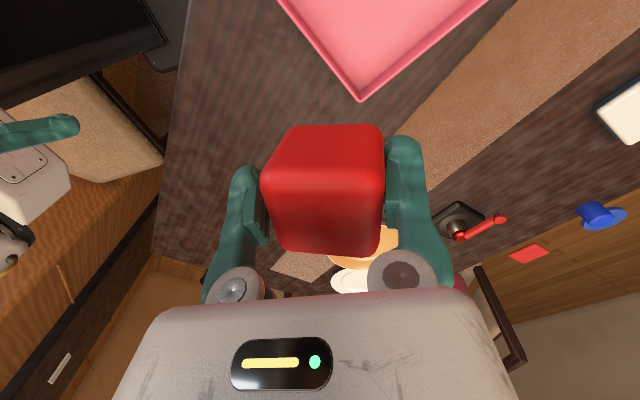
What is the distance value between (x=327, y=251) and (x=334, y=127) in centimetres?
5.8

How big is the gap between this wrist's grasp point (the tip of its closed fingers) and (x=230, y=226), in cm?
5.3

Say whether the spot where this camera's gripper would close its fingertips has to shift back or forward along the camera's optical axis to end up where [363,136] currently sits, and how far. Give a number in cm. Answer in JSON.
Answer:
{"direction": "back", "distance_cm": 2.1}

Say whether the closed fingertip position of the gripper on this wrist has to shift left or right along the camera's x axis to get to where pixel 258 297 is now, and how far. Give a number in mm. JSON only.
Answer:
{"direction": "left", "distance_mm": 20}

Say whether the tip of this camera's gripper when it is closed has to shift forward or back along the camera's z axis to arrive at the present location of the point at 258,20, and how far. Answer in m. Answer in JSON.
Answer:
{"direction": "forward", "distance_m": 0.281}

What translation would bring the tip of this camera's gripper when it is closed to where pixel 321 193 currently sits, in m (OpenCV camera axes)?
(-0.001, 0.013, -0.036)

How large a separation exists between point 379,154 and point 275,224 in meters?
0.05

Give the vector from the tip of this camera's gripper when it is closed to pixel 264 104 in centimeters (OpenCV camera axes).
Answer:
(-12.0, -18.8, 38.2)

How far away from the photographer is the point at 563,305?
9.214 feet

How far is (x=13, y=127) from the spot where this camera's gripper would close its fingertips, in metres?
0.19

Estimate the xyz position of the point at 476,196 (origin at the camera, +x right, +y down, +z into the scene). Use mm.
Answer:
(437, -10, 660)

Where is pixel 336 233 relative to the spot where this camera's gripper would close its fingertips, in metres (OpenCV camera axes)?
(0.005, 0.030, -0.023)

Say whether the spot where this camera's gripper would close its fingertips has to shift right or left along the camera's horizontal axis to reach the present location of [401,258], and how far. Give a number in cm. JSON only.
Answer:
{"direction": "right", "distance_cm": 2.1}

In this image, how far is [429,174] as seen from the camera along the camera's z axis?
604 millimetres

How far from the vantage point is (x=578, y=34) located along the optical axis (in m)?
0.39

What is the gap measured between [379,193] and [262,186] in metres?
0.04

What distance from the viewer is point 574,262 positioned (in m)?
2.18

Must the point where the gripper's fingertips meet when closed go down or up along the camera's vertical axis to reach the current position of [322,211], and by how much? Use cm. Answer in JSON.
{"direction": "down", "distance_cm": 2.0}

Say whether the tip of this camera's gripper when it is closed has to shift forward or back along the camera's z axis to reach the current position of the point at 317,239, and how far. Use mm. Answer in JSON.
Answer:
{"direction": "back", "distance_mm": 18}

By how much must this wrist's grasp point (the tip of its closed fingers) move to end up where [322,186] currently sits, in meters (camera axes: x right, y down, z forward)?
(-0.001, 0.011, -0.037)
